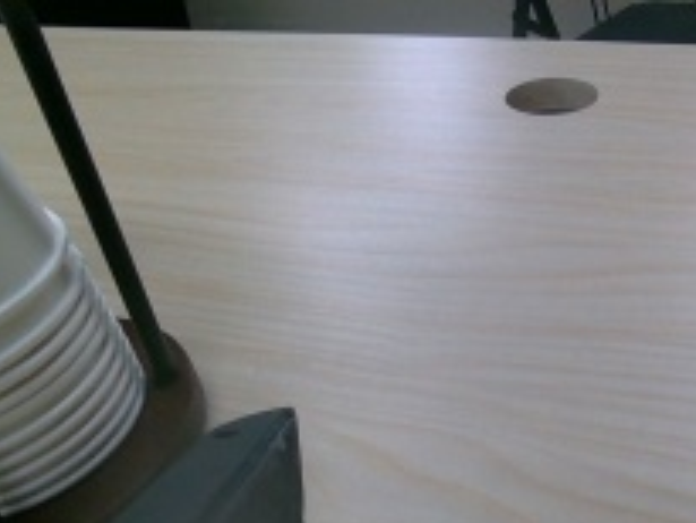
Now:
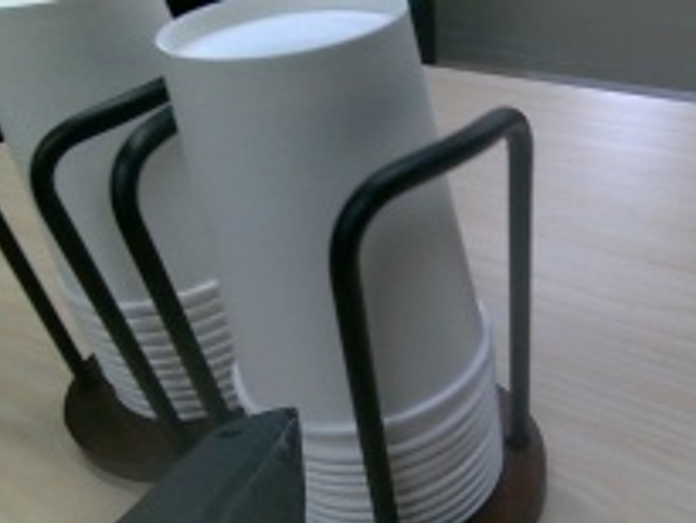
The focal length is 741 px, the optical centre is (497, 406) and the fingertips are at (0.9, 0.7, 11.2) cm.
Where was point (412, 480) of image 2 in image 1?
out of view
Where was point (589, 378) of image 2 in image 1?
[257, 306]
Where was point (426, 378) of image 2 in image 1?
out of view
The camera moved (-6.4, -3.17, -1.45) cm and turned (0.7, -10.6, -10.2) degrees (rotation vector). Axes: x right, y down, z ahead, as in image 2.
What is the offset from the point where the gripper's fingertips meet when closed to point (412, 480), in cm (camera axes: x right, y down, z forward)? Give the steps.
Same point in image 1: out of view, so can't triangulate
Depth by eye ≈ 20.7 cm
Right of the camera = (x - centre x) * depth / focal length = (412 - 497) * 20.7 / 741 = -2.4 cm
Down from the camera = (y - centre y) * depth / focal length = (480 - 406) * 20.7 / 741 = 2.1 cm
Offset = (right, down, depth) - fingertips = (-2.4, 2.1, 20.7) - (0.9, 0.7, 11.2) = (-3.3, 1.4, 9.5) cm
Is that point where the fingertips would close? no
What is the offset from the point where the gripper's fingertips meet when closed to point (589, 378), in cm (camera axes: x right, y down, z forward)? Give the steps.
Same point in image 1: (257, 306)
Lens distortion: small
Corrected for the turn = (257, 306) rotated by (-0.7, 10.6, 10.2) degrees = (421, 291)
Disparity in x = 421 - 589 = -168 px
Pixels from centre = 421 - 497 = -76 px
Depth = (focal length * move right - pixels from centre * move ahead) / disparity = (741 * (-6.4) - (-76) * (-1.45)) / (-168) = (-4742.4 - 110.2) / (-168) = -4852.6 / (-168) = 28.9 cm
Right of the camera = (x - centre x) * depth / focal length = (589 - 497) * 28.9 / 741 = 3.6 cm
Down from the camera = (y - centre y) * depth / focal length = (378 - 406) * 28.9 / 741 = -1.1 cm
Offset = (right, down, depth) - fingertips = (3.6, -1.1, 28.9) - (0.9, 0.7, 11.2) = (2.7, -1.8, 17.7) cm
Is that point where the fingertips would close? no
